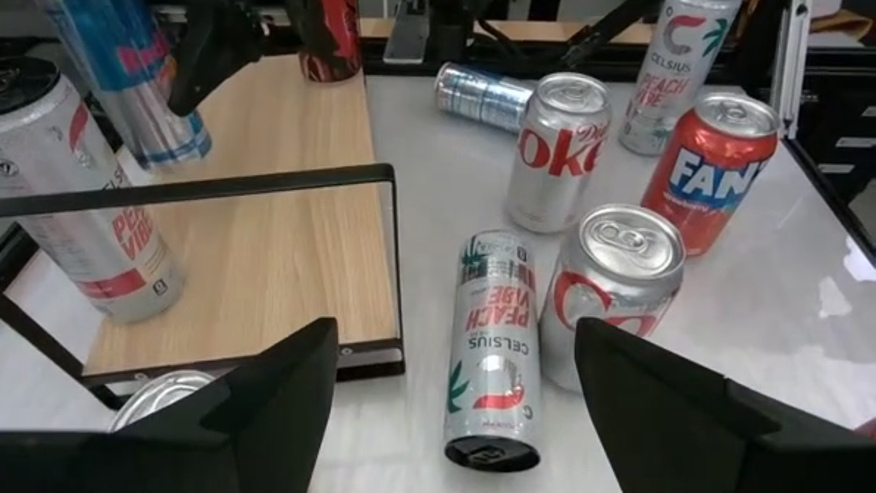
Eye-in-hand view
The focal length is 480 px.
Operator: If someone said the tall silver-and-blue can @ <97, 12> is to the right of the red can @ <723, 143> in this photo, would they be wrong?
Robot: yes
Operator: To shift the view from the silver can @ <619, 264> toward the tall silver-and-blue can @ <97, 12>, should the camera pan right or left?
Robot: left
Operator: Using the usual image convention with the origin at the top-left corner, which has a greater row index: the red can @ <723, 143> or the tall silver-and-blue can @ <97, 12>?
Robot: the red can
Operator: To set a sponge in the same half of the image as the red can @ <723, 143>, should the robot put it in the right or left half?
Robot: right
